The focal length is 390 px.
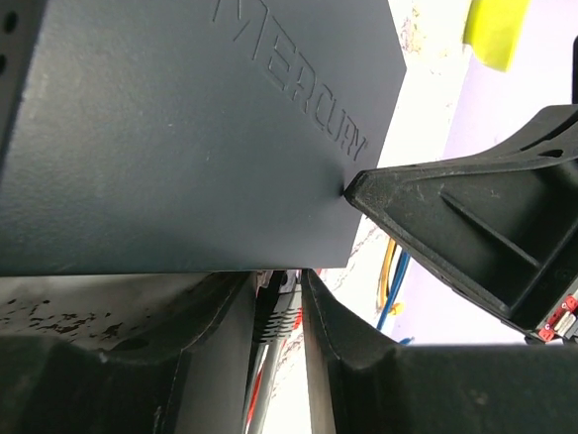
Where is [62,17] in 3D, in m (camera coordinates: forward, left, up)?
(0.044, 0.025, 0.022)

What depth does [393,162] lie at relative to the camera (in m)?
0.325

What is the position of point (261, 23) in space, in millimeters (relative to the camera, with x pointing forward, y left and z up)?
(77, 5, 38)

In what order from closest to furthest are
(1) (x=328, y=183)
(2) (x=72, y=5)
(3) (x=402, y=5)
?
(2) (x=72, y=5), (1) (x=328, y=183), (3) (x=402, y=5)

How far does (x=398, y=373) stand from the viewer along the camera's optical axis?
32 mm

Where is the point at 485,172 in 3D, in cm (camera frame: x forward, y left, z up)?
(15.0, -7.6, 1.7)

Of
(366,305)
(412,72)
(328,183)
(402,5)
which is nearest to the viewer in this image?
(328,183)

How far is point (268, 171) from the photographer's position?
0.313 ft

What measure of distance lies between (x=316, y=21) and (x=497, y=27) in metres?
0.456

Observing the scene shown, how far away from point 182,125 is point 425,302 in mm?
688

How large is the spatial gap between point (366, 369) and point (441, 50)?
1.362ft

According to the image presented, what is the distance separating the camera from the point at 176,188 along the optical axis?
6.7 cm

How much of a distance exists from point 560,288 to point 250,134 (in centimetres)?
13.5

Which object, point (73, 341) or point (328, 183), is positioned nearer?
point (73, 341)

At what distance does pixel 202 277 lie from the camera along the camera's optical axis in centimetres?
12.7

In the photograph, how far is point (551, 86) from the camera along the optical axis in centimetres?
58.5

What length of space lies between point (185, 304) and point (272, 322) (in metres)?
0.038

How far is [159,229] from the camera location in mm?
66

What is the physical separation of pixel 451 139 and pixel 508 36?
0.717 feet

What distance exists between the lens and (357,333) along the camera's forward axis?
0.082 m

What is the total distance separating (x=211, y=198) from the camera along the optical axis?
0.077 m

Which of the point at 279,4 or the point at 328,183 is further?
the point at 328,183
